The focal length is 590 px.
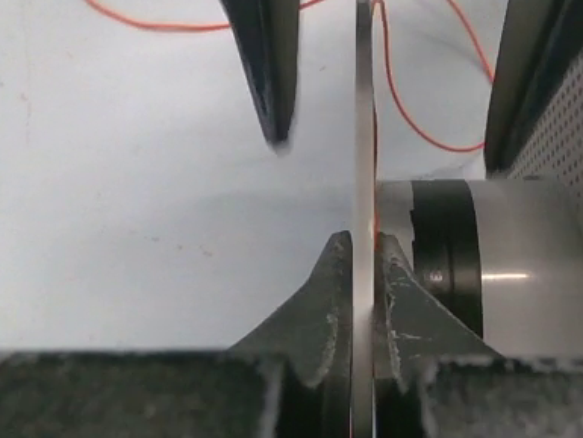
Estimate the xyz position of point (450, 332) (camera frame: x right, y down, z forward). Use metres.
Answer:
(0.024, 0.017, 0.086)

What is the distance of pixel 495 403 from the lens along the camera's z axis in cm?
3.2

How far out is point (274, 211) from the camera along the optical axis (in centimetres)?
32.5

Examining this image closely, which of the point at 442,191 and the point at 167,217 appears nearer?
the point at 442,191

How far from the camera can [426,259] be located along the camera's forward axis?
0.535 ft

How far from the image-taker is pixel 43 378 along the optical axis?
0.037 meters

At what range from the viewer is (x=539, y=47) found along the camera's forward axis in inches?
4.27

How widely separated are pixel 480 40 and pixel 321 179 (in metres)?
0.117

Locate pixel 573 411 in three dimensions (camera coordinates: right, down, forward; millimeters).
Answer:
(16, 11, 32)

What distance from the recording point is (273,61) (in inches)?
4.90

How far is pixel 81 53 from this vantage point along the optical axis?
0.378 metres

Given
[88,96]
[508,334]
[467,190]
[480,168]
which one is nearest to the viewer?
[508,334]

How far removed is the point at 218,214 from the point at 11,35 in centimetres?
18.9

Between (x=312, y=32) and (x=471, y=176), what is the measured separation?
0.125m

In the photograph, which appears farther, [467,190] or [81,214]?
[81,214]

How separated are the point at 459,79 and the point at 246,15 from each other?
0.223 metres

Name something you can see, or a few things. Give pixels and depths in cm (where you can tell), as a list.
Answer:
- worktop (65,264): 35.3 cm
- thread-thin reddish wire (171,26)
- spool flange (365,112): 12.2 cm

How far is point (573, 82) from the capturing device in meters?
0.157
